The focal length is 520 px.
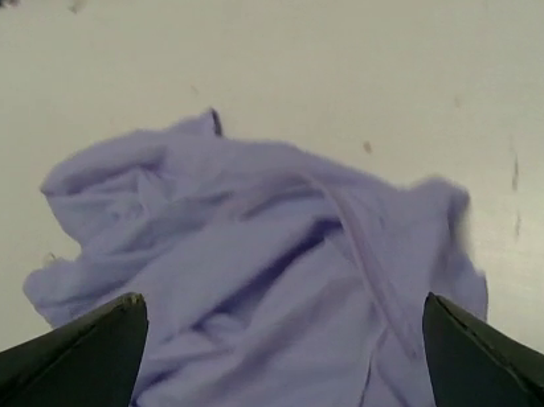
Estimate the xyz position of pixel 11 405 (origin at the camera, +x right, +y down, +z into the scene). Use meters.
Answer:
(-0.041, 0.032, 0.081)

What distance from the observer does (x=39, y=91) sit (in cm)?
69.7

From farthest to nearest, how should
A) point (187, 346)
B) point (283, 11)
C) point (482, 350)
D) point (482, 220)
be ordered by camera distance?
point (283, 11), point (187, 346), point (482, 220), point (482, 350)

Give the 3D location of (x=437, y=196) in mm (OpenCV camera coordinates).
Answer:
(111, -5, 343)

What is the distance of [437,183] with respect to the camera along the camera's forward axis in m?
0.354

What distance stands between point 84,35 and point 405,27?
1.390 ft

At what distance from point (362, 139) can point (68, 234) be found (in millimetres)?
325

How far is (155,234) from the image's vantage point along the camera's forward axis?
0.470 meters

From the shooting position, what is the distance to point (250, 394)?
1.246 feet

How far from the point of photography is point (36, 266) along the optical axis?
0.620 meters

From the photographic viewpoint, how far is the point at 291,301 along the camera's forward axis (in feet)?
1.202

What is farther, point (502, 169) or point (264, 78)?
point (264, 78)

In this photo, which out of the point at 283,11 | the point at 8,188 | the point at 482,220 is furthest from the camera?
the point at 8,188

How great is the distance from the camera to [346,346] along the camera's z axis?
34.6 cm

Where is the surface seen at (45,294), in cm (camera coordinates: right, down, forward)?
(-22.6, 9.1, 52.5)

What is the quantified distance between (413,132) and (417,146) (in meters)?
0.011

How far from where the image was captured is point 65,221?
552mm

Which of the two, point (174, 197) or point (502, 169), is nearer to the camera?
point (502, 169)

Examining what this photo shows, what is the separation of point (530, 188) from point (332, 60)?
19.4 cm

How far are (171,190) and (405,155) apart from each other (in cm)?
21.2

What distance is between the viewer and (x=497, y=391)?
8.9 centimetres

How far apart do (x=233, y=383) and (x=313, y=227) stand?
0.132 m

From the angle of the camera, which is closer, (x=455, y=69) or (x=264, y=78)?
(x=455, y=69)
